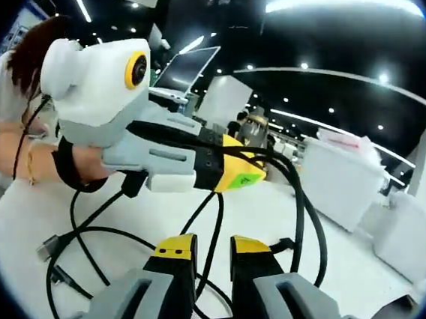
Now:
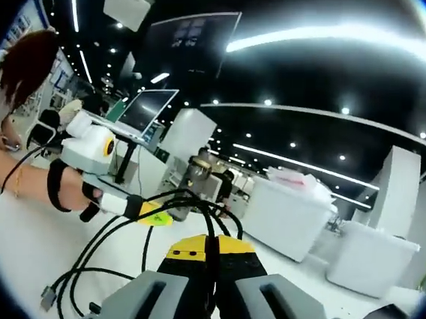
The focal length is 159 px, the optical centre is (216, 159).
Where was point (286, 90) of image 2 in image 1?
[326, 54]
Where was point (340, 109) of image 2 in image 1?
[379, 77]
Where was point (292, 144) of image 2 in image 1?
[331, 110]
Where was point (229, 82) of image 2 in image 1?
[262, 46]
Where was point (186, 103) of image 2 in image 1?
[219, 71]
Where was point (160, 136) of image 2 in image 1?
[195, 105]
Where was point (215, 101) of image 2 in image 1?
[250, 66]
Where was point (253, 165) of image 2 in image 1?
[291, 131]
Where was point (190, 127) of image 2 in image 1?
[225, 94]
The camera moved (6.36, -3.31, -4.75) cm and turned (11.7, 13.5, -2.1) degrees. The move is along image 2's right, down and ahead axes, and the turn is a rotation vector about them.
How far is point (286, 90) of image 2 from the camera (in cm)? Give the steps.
Match in image 1: (326, 54)
Lens distortion: too large to triangulate
Depth ≈ 257.6 cm
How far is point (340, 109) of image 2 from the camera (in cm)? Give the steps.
Match in image 1: (379, 77)
Lens distortion: too large to triangulate
Depth ≈ 206.9 cm
